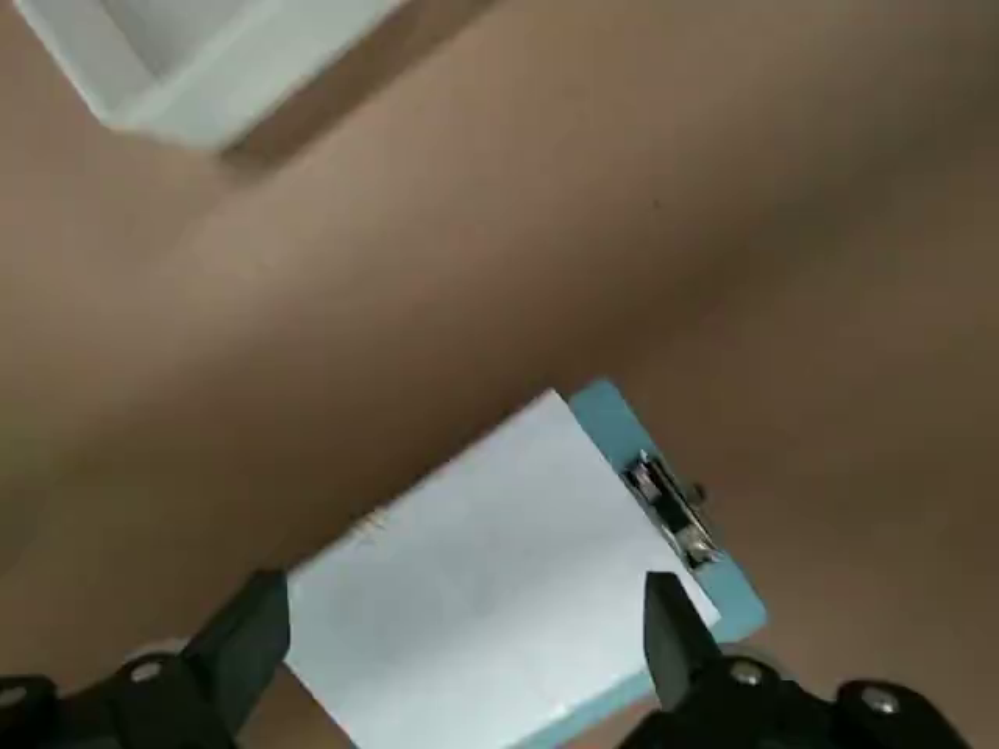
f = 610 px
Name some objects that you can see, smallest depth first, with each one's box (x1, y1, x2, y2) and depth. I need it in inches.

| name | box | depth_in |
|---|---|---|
| white tray | [16, 0, 403, 150] | 13.5 |
| blue clipboard | [517, 379, 766, 749] | 17.4 |
| white paper sheet | [287, 392, 718, 749] | 18.2 |

